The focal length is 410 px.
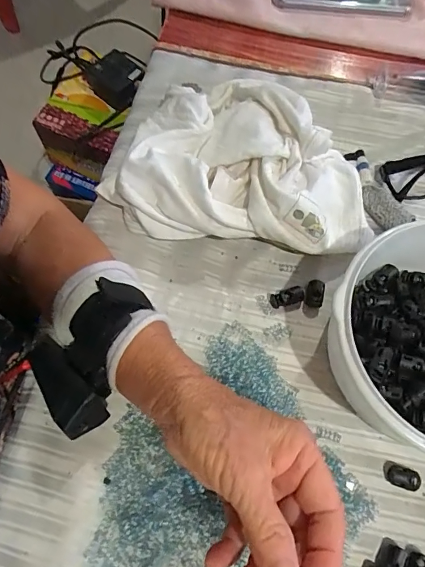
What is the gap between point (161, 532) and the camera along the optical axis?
278 millimetres

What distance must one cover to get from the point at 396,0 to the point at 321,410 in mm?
494

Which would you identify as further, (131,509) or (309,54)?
(309,54)

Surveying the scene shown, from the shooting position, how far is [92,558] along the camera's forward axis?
269 millimetres

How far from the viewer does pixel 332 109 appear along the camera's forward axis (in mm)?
424

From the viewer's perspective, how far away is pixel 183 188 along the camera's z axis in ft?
1.069

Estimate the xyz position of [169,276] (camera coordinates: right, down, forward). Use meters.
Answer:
(-0.037, -0.006, 0.351)

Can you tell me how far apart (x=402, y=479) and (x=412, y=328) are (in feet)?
0.355

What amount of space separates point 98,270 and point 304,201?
0.168 meters

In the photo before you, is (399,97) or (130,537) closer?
(130,537)

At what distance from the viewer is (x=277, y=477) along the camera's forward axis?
0.224 m

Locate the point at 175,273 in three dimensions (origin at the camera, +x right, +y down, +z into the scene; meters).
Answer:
(-0.032, -0.009, 0.352)

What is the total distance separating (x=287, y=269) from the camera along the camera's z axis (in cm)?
35.8

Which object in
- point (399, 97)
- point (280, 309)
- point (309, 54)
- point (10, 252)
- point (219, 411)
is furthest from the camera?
point (309, 54)

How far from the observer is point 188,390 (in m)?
0.232

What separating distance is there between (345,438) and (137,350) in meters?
0.174

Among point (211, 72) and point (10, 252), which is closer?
point (10, 252)

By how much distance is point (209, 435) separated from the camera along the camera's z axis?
21.6cm

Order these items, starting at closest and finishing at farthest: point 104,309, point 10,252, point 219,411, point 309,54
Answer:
point 219,411, point 104,309, point 10,252, point 309,54

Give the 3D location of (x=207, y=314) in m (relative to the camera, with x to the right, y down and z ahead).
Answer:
(-0.004, 0.026, 0.340)

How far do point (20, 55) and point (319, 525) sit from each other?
60.3 cm

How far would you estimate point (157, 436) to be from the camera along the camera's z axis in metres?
0.301

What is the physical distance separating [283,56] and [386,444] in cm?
42.7
